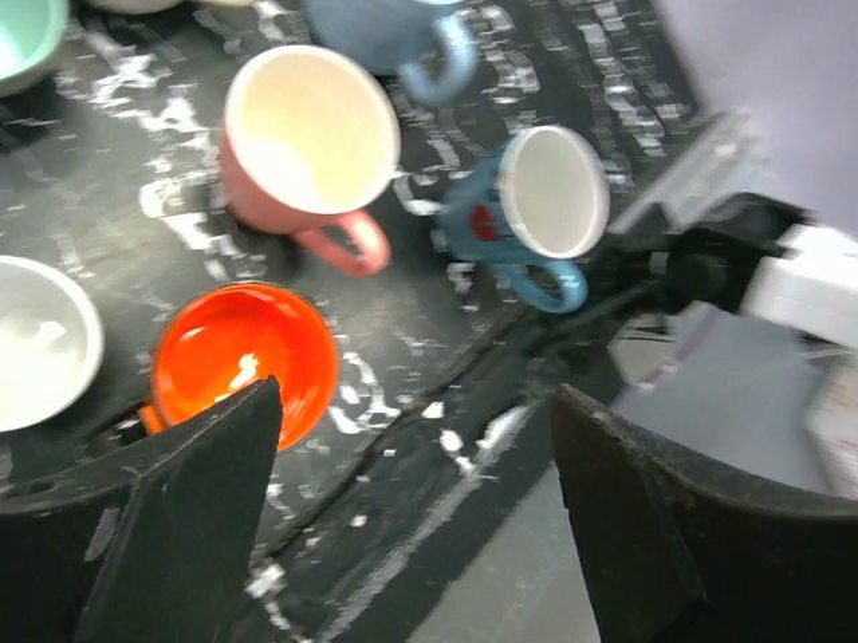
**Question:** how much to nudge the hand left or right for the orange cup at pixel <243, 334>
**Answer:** Left 10.5 cm

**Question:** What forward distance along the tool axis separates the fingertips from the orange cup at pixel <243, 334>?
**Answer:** 11.7 cm

